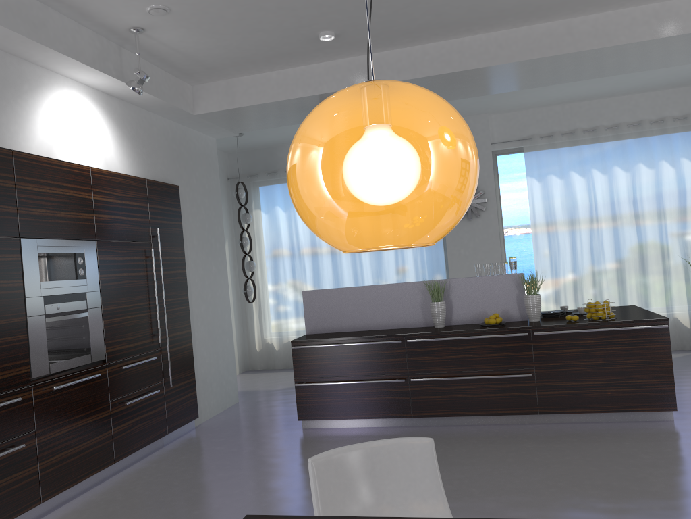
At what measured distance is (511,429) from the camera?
5.11m

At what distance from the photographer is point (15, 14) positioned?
3873 millimetres

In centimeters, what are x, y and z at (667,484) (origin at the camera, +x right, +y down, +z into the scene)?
(197, 138, 367)

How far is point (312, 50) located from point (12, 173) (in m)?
2.75

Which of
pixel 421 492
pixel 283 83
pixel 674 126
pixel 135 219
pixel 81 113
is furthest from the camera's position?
pixel 674 126

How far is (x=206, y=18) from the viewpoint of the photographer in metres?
4.60

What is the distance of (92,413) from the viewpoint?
4602mm

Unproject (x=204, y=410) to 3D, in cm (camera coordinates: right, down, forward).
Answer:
(-151, 162, 642)

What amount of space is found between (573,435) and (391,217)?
14.6 feet

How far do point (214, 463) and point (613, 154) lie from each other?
21.5 feet

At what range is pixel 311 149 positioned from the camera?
3.29ft

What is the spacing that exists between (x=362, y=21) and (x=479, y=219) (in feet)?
13.9

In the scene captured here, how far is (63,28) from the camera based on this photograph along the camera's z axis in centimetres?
432

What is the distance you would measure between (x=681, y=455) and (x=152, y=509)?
11.9ft

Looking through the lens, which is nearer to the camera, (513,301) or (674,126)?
(513,301)

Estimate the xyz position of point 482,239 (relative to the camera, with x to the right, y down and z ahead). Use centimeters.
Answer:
(196, -28, 852)

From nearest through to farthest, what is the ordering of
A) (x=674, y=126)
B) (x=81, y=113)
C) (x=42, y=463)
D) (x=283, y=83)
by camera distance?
1. (x=42, y=463)
2. (x=81, y=113)
3. (x=283, y=83)
4. (x=674, y=126)

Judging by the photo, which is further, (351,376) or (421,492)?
(351,376)

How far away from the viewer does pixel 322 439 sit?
532cm

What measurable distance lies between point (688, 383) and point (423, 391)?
2931 millimetres

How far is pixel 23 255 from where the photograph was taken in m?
4.07

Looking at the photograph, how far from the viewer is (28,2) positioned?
13.1ft
